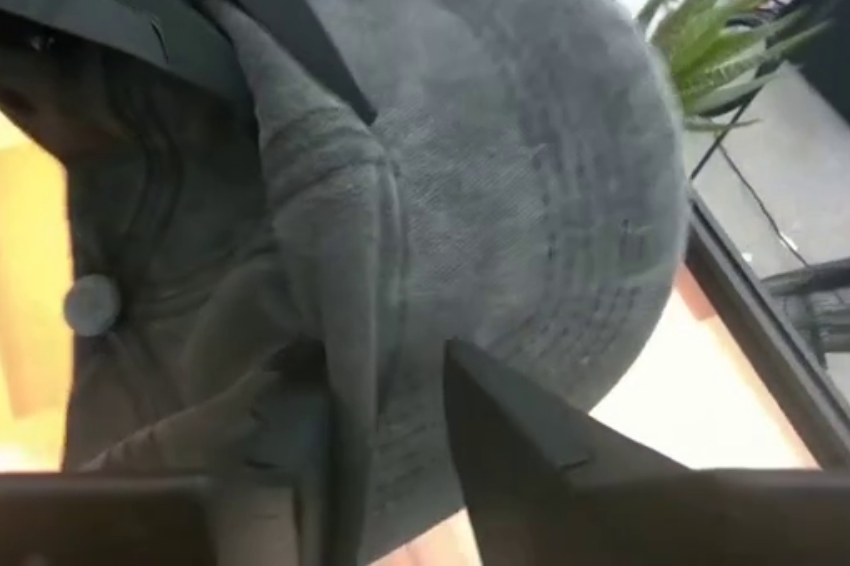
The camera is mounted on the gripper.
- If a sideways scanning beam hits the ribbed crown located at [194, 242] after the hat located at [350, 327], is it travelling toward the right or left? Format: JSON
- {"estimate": "left"}
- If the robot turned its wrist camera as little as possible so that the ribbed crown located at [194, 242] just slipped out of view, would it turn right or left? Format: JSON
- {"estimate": "right"}
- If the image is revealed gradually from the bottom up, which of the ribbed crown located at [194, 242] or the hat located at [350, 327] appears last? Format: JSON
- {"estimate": "the ribbed crown"}
